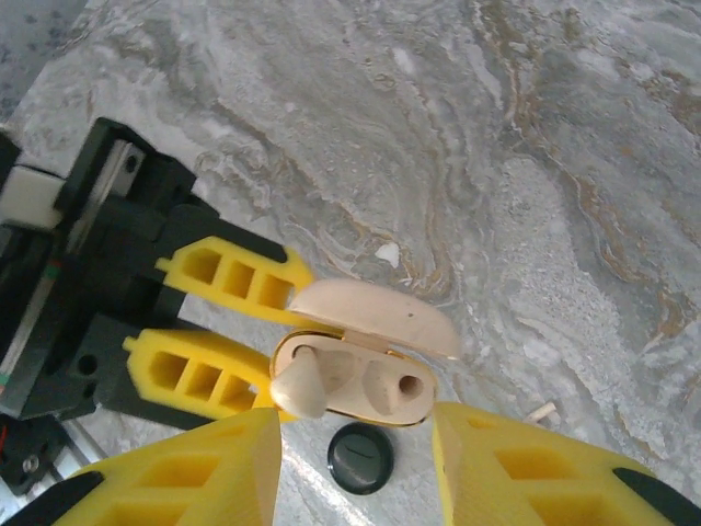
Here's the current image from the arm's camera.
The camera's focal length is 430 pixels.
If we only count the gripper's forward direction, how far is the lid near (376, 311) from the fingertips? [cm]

3.2 cm

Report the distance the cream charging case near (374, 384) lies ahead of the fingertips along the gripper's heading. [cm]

3.6 cm

